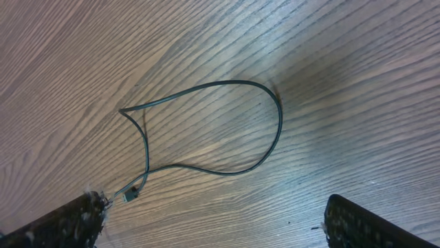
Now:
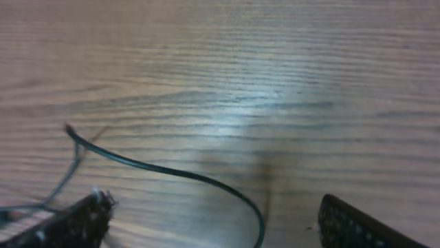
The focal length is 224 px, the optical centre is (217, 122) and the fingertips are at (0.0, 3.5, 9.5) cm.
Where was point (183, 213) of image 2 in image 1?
[224, 122]
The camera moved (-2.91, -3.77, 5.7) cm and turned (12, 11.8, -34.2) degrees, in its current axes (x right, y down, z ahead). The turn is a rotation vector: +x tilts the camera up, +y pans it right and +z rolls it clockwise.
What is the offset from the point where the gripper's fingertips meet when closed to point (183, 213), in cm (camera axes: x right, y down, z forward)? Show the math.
Match in image 1: (224, 122)
Lens distortion: small
With the camera's turn undone = (224, 122) rotated by (-12, -11.8, 34.2) degrees = (164, 158)
Shift in y = 158 - 213 = -55 px
Pixels from centre = 158 - 122 = 36 px
Depth = (focal length * move down - pixels from centre * move ahead) / shift = (224 * (-3.77) - 36 * 5.7) / (-55) = (-844.48 - 205.2) / (-55) = -1049.68 / (-55) = 19.1 cm
Right of the camera = (x - centre x) * depth / focal length = (183 - 217) * 19.1 / 224 = -2.9 cm
Down from the camera = (y - centre y) * depth / focal length = (213 - 122) * 19.1 / 224 = 7.8 cm
Offset = (right, down, depth) - fingertips = (-2.9, 7.8, 19.1) - (0.0, 3.5, 9.5) = (-2.9, 4.3, 9.6) cm
If I closed now, would that point be between the fingertips? no
